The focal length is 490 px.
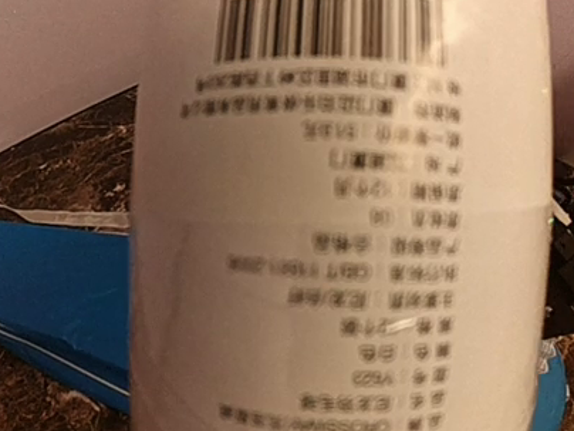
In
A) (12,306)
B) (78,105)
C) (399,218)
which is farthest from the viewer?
(78,105)

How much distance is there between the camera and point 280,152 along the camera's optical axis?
48mm

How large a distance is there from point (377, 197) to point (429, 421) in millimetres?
25

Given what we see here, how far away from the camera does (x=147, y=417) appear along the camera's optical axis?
0.058m

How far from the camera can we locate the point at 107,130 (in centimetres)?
59.1

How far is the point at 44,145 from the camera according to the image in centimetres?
55.7

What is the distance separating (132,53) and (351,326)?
72.9cm

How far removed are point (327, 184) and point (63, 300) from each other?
35.8 centimetres

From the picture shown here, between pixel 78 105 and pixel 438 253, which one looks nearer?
pixel 438 253

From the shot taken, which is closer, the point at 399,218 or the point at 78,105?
the point at 399,218

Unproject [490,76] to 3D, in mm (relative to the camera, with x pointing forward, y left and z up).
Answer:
(49, -22, 15)

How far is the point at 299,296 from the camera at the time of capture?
4.7 cm

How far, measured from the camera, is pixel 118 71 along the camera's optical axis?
0.678 meters

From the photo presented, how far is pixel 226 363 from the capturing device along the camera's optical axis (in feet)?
0.163

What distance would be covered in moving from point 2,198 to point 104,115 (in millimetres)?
192

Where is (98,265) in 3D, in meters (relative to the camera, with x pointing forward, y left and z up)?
(0.390, 0.159, -0.043)

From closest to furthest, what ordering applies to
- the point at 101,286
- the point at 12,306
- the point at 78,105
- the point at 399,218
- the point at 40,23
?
1. the point at 399,218
2. the point at 12,306
3. the point at 101,286
4. the point at 40,23
5. the point at 78,105

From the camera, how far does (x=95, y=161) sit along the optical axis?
541 millimetres

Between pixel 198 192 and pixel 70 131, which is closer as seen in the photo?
pixel 198 192

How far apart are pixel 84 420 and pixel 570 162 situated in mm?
757

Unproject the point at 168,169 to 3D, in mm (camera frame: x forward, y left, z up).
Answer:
(54, 14, 5)

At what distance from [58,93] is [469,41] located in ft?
2.198

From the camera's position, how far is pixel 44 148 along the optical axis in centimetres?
55.4
